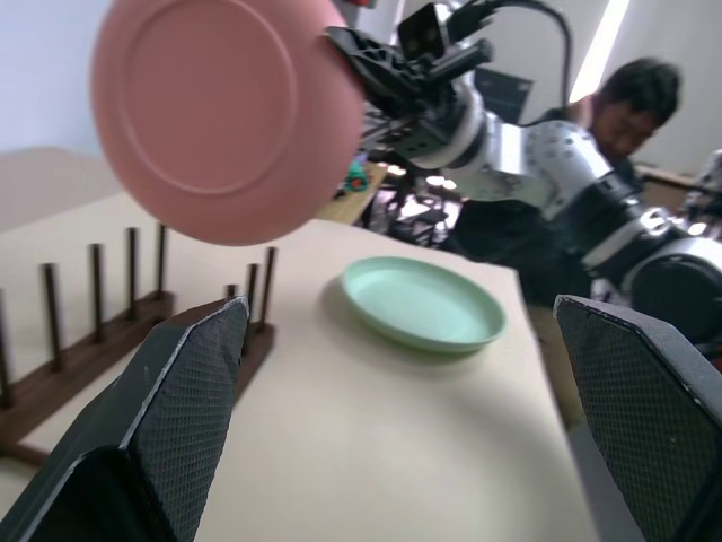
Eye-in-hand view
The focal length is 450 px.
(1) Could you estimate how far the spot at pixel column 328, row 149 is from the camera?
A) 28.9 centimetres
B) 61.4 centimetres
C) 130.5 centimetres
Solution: A
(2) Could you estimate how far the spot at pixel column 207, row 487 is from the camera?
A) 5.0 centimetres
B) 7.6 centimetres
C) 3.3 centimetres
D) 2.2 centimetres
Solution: B
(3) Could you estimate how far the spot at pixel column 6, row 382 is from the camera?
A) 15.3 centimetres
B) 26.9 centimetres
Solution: B
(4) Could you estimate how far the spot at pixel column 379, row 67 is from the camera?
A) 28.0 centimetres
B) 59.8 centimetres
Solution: A
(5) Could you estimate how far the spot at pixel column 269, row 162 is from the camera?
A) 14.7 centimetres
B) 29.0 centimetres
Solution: B
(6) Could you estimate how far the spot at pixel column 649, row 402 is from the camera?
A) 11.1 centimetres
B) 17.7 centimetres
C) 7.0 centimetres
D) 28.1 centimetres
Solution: C
